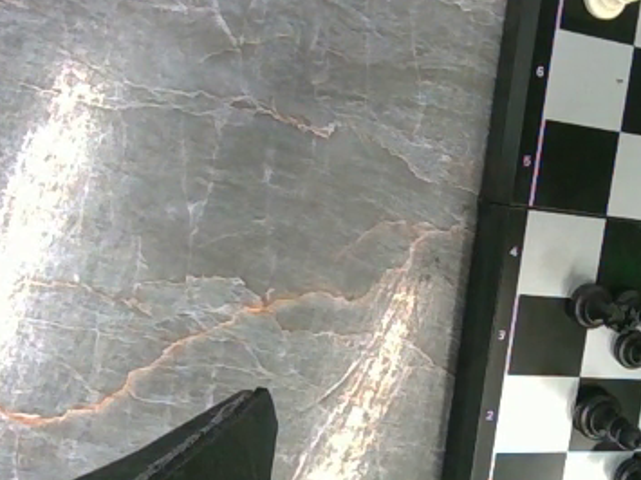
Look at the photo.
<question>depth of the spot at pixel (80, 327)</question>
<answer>roughly 277 millimetres</answer>
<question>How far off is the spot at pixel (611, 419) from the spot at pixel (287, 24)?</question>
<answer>roughly 186 millimetres</answer>
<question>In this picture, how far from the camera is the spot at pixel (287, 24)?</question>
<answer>roughly 274 millimetres</answer>
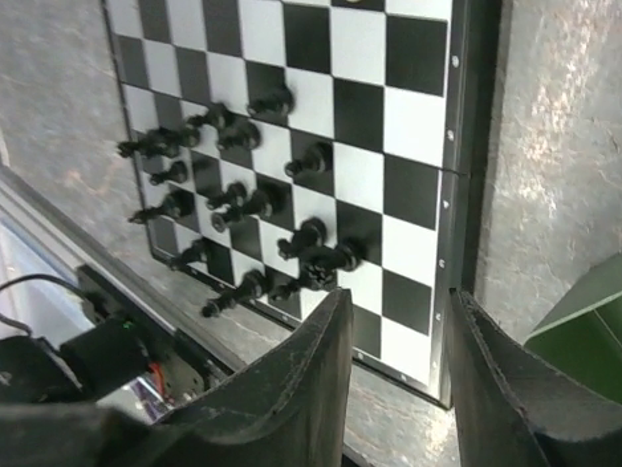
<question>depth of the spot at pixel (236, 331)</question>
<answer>roughly 471 millimetres</answer>
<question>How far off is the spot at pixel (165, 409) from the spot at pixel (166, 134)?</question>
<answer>roughly 326 millimetres</answer>
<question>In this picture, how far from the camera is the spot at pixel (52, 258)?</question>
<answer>roughly 685 millimetres</answer>
